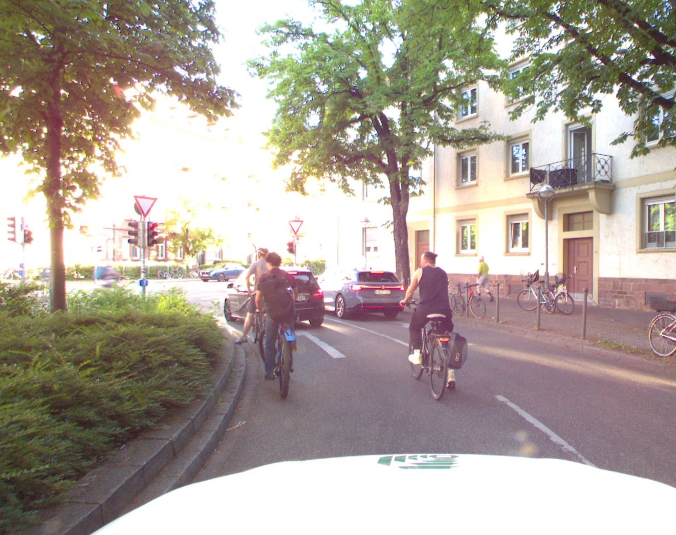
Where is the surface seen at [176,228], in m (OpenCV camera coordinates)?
(-15.51, -3.84, 52.47)

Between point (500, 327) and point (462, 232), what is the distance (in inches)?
442

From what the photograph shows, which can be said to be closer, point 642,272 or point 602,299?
point 642,272

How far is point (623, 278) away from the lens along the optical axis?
47.2 feet

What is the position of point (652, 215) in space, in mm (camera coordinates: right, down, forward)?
(9588, -1540, 13785)

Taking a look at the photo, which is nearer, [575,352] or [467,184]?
[575,352]

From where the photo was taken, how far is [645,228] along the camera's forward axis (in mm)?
13833

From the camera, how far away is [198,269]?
5461 centimetres

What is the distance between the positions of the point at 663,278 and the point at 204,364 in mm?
12992

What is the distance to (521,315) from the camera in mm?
13492

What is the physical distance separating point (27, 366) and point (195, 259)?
55.1 meters

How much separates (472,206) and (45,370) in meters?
19.3

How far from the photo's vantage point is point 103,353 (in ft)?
16.5

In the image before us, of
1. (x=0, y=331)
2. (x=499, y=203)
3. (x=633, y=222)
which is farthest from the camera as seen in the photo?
(x=499, y=203)

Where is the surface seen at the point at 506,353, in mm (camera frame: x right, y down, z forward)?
(3014, 1505, 8403)

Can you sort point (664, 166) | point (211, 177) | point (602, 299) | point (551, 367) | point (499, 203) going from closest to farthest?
point (551, 367), point (664, 166), point (602, 299), point (499, 203), point (211, 177)

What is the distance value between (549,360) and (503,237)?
12.7 metres

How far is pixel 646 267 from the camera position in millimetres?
13634

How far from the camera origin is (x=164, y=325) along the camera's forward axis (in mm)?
6637

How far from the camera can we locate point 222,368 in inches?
262

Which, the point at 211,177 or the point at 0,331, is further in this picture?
the point at 211,177

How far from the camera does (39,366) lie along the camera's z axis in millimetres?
4266

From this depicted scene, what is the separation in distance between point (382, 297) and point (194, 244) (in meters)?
39.8
